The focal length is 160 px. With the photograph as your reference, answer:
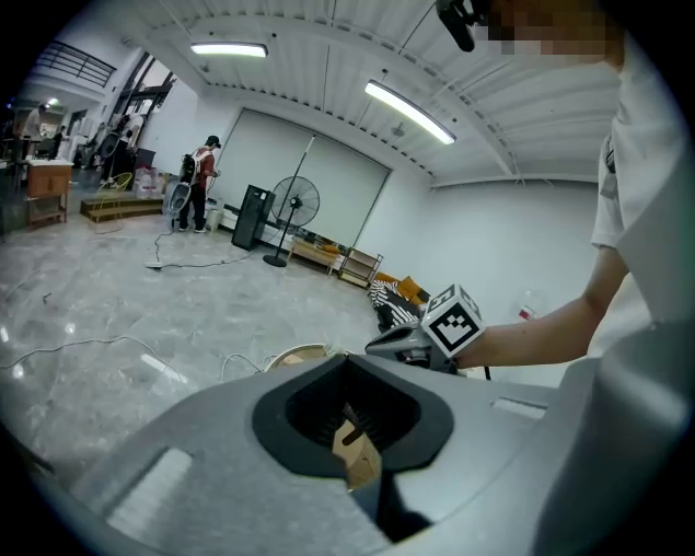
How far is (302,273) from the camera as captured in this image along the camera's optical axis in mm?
2875

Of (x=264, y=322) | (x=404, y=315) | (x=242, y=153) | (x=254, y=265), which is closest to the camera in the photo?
(x=264, y=322)

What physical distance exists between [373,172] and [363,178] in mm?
282

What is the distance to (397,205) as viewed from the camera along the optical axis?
346.6 cm

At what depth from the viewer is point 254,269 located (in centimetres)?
214.3

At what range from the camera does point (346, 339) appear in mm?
1700

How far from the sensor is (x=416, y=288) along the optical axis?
2.780m

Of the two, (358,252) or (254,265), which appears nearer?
(254,265)

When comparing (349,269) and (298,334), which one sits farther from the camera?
(349,269)

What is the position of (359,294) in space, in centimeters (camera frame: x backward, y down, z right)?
(-319.0, 33.1, 23.4)

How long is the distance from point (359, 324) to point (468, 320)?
2.021 metres

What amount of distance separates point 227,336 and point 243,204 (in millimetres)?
2274

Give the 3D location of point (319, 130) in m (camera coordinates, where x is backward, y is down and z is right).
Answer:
(-2.617, -2.966, -0.563)

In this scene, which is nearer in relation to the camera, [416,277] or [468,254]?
[468,254]

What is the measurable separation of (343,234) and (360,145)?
199.3 centimetres

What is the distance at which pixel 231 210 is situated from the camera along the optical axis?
9.816ft

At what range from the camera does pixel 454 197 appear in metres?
2.696

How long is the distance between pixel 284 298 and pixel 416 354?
1863mm

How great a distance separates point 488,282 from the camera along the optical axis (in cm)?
171.0

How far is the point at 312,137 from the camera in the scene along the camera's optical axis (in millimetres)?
2786

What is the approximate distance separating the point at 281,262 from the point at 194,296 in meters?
1.706

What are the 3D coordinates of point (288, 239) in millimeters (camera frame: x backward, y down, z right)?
(-3290, -815, -1239)

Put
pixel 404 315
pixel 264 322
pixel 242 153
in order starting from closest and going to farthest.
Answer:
1. pixel 264 322
2. pixel 404 315
3. pixel 242 153
